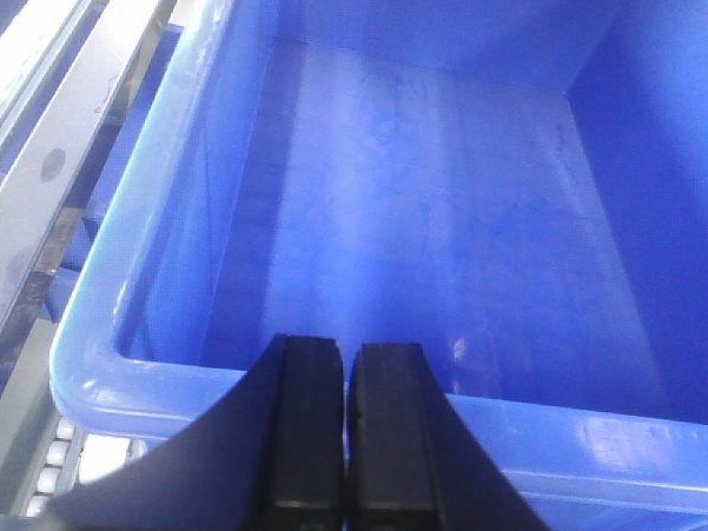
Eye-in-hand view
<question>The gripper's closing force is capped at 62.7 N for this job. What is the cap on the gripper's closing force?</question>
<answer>The closing force is capped at 62.7 N.</answer>
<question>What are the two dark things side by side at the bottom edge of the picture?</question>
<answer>They look like the fingers of the gripper.</answer>
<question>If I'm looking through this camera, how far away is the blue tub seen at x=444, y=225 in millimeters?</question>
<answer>456</answer>
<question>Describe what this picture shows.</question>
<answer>Two dark gripper fingers are held over an empty blue plastic bin, with a metal rail and some white rollers beside it.</answer>
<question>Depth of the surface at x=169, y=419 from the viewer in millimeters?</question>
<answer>160</answer>
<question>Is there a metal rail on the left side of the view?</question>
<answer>Yes, there is.</answer>
